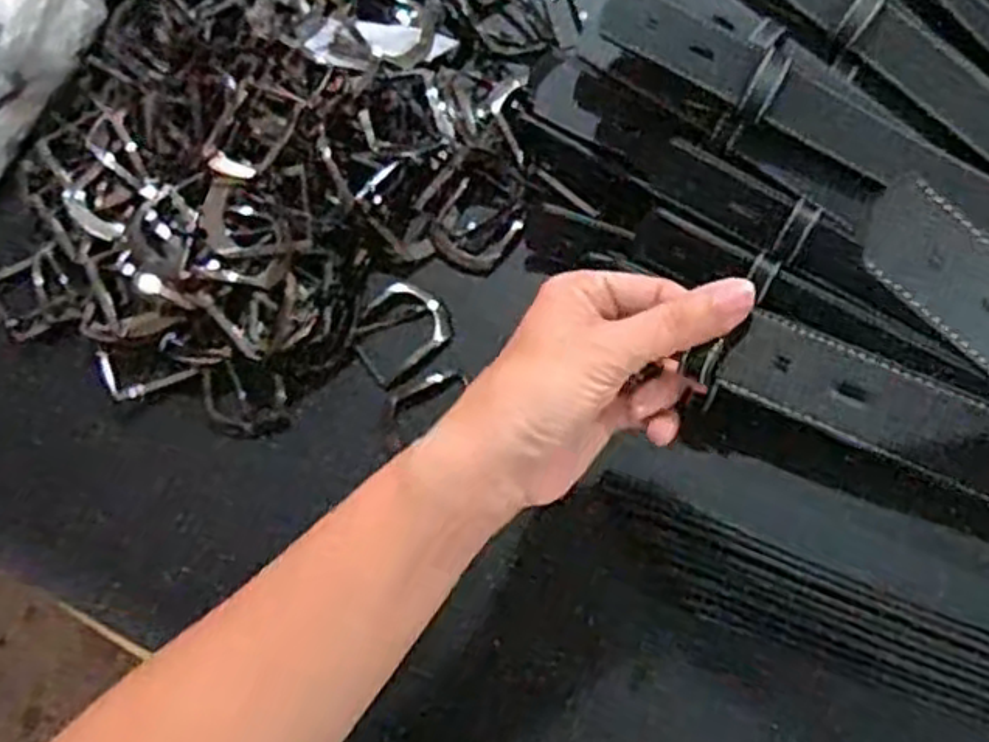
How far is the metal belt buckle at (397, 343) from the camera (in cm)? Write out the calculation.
Endpoints: (435, 296), (375, 385)
True span ≈ 6.0 cm
Span in the image = √((435 − 375)² + (385 − 296)²) = 107 px
Focal length ≈ 930 px
Depth = focal length × true span / span in the image = 930 × 6.0 / 107 = 52.1 cm
